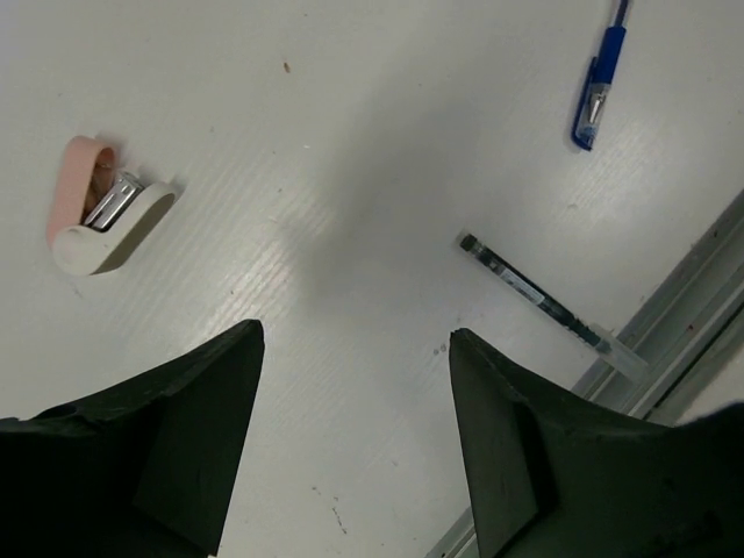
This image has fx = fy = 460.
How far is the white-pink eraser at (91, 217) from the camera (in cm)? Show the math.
Physical span ~ 5.7 cm
Edge pixels: (60, 266), (121, 172)
Span in pixels = sqrt((121 - 60)**2 + (266 - 172)**2) = 112 px
Depth = focal length * physical span / span in pixels = 460 * 5.7 / 112 = 23.4 cm
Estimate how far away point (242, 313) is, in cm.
26.4
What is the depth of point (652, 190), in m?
0.27
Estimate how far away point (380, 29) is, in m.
0.24
